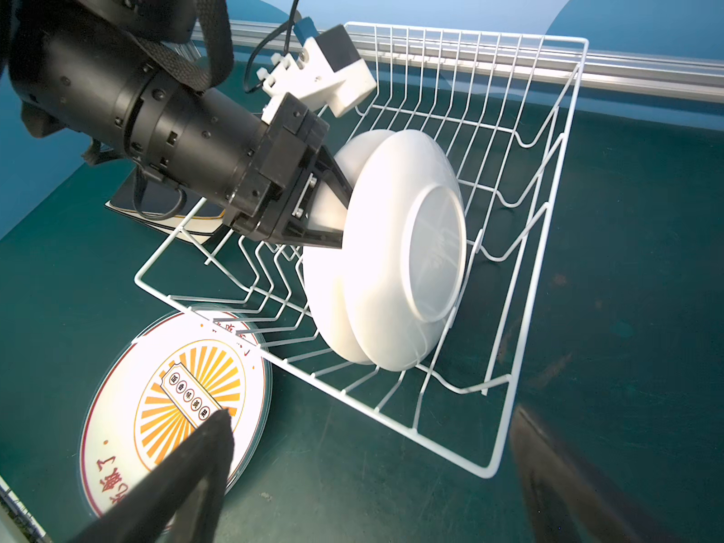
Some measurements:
The distance between the lens and the point at x=316, y=394 is 330 millimetres.
The distance between the lens and the point at x=445, y=162 is 277 millimetres.
The distance between the lens and the point at x=387, y=160 is 218 millimetres.
The distance between the lens and the point at x=202, y=177 is 165 millimetres.
The distance between the lens and the point at x=694, y=66 is 335 millimetres.
The distance between the lens and the point at x=25, y=502 is 337 millimetres.
